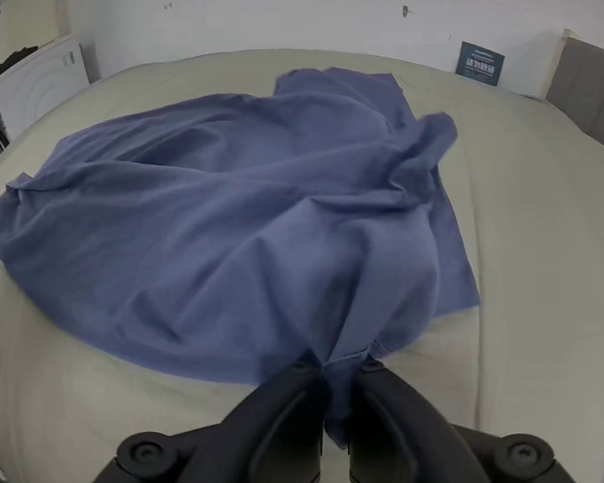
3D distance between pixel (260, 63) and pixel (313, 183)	575 millimetres
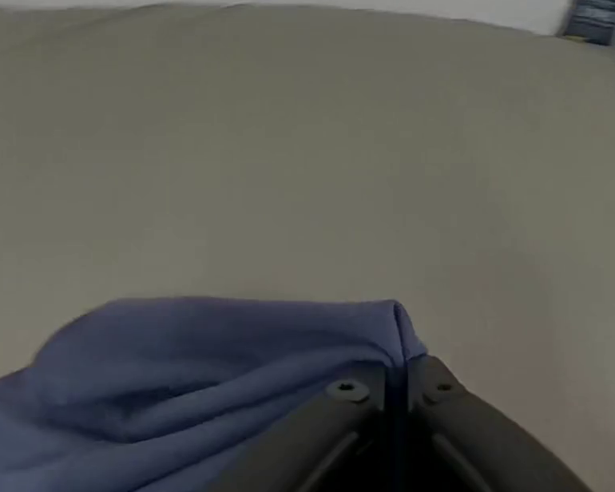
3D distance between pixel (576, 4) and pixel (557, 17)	57 millimetres
